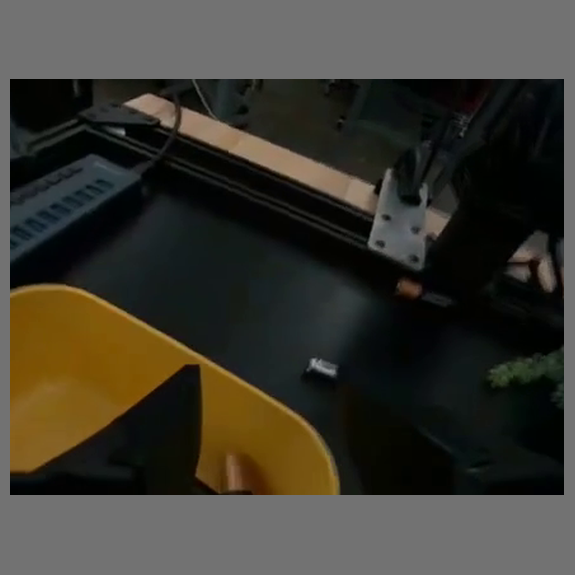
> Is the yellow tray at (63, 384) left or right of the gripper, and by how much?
9.4 cm to the left.
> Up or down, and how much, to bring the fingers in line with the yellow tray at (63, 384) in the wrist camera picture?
4.9 cm down.
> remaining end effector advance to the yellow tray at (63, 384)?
8.4 cm.
